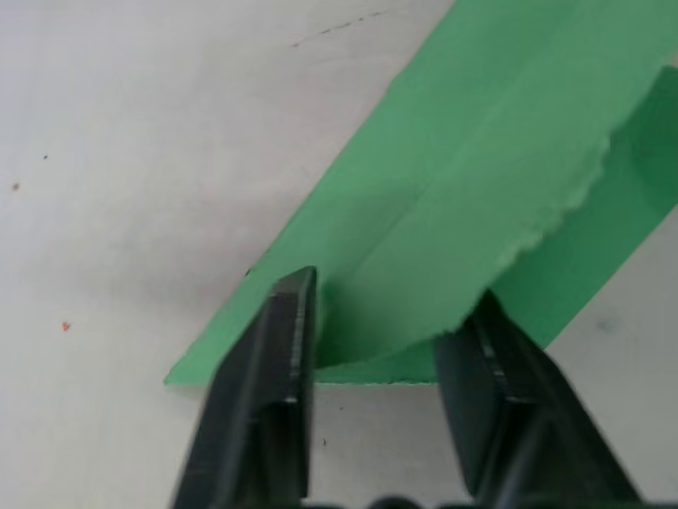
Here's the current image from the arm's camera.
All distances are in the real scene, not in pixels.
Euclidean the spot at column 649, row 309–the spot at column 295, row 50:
13cm
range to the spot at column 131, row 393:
13cm
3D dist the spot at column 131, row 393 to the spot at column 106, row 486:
3cm
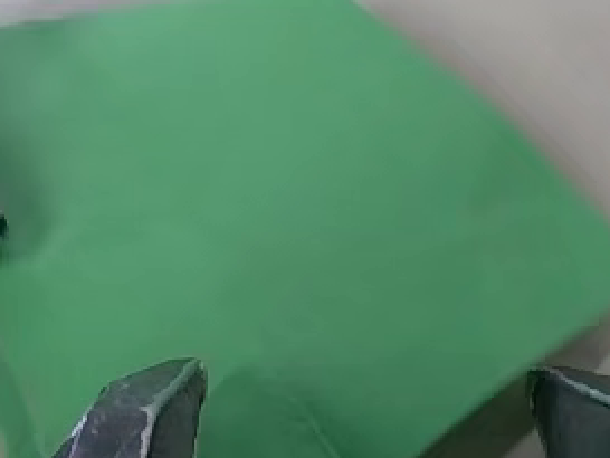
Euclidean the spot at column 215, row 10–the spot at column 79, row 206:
5cm
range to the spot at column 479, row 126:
13cm
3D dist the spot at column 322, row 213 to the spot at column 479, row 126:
3cm
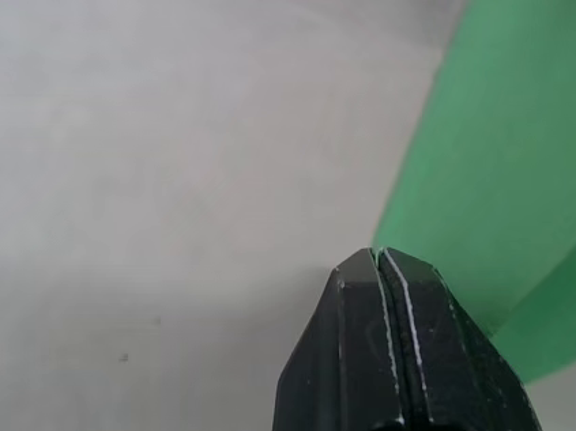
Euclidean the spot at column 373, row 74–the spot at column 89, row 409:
11cm
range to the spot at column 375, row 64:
15cm
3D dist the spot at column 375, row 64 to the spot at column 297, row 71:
2cm
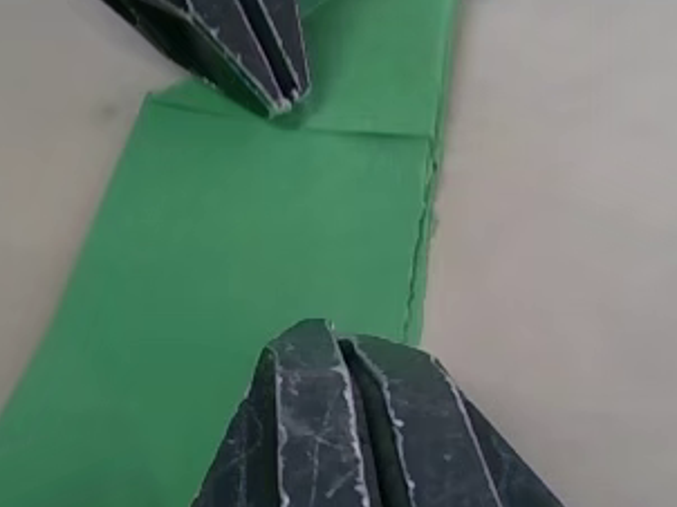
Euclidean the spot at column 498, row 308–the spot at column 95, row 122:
6cm
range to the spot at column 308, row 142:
12cm
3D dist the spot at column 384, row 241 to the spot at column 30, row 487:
5cm
